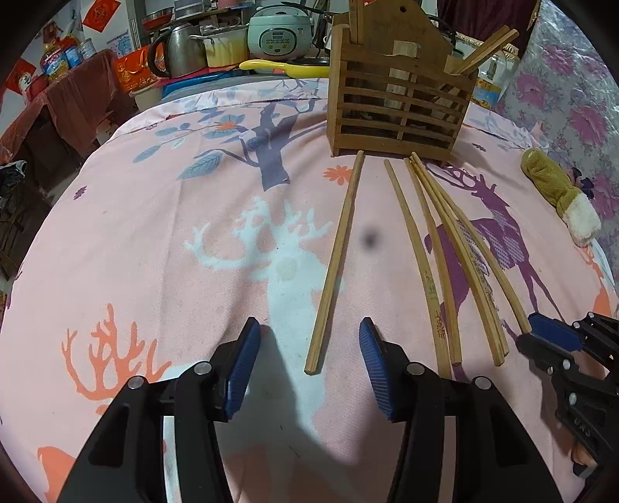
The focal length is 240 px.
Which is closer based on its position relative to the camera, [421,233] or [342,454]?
[342,454]

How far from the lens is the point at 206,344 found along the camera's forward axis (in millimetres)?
117

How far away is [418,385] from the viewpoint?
0.218ft

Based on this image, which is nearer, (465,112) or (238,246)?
(238,246)

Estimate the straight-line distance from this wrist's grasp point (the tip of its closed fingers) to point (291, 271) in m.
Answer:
0.035

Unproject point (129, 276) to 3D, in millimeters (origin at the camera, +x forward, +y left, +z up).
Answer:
(135, 130, -9)

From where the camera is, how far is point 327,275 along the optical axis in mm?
145

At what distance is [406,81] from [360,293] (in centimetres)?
19.7

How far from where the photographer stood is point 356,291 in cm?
14.0

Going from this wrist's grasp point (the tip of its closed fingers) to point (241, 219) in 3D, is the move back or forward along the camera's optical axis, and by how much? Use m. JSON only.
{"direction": "forward", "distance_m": 0.034}

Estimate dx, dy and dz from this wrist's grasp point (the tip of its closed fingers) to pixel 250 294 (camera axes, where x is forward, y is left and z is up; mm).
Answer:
(5, 35, 17)

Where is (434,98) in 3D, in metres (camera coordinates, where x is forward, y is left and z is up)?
(0.172, -0.124, 0.166)

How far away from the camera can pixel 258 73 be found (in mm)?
504

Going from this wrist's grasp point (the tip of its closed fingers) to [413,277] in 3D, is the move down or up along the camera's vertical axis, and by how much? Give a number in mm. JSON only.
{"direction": "up", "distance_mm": 26}

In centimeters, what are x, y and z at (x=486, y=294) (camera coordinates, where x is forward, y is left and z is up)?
(13.8, -12.8, -2.2)

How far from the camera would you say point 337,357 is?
118 mm

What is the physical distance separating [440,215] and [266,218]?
0.145 metres

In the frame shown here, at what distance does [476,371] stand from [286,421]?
118 millimetres

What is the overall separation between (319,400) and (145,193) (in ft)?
0.747

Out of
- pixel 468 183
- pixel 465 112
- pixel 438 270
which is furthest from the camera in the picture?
pixel 468 183

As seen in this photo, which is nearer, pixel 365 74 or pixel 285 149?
pixel 365 74

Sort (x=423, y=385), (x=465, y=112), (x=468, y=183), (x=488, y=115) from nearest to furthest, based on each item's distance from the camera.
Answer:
(x=423, y=385) → (x=465, y=112) → (x=468, y=183) → (x=488, y=115)

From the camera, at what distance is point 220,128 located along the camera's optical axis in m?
0.254

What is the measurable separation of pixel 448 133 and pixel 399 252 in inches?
6.76

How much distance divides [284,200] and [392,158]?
0.136 metres

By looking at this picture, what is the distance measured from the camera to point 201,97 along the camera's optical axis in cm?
32.2

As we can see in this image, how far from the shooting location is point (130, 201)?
0.583 feet
